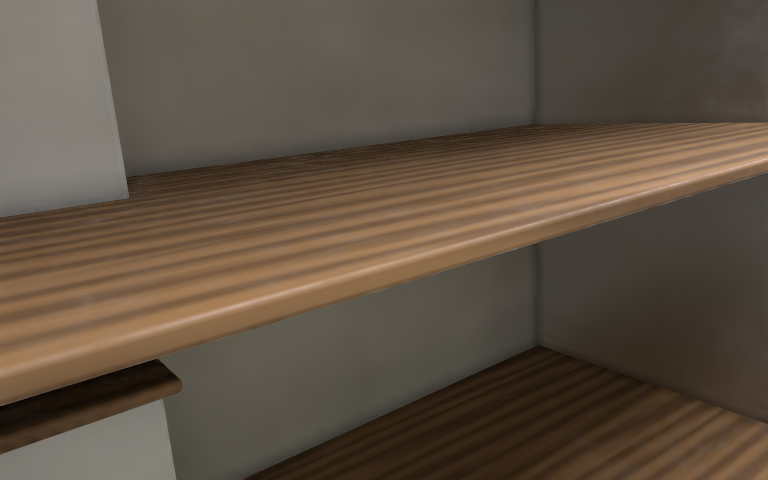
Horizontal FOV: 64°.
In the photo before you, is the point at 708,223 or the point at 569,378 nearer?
the point at 708,223

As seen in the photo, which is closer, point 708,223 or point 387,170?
point 387,170

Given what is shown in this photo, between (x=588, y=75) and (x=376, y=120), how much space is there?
554 millimetres

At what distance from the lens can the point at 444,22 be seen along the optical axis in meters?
1.390

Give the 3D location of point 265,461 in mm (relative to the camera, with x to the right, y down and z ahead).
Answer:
(-245, 458, 1267)

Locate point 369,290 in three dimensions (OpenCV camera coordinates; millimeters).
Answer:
(-9, 32, 387)

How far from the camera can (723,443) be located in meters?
1.247

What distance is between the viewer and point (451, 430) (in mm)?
1364

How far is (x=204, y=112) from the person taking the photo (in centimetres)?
108.5

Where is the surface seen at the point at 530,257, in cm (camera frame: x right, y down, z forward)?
(40.6, 4.9, 169.9)

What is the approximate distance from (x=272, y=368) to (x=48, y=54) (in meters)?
0.742

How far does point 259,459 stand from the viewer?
4.127 ft

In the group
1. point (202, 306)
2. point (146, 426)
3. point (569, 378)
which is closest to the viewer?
point (202, 306)

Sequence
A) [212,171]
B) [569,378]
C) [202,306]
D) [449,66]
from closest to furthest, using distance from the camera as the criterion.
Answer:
[202,306] → [212,171] → [449,66] → [569,378]

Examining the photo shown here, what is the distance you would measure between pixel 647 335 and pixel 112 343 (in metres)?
1.434

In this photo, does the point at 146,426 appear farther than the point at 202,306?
Yes

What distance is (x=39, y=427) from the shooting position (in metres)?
0.654

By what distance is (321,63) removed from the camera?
1.213m

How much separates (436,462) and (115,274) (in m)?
0.986

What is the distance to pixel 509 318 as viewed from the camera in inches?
66.22

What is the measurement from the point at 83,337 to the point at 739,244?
132.2cm

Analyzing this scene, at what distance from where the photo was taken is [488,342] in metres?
1.643

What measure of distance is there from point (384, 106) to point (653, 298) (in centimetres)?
78.2
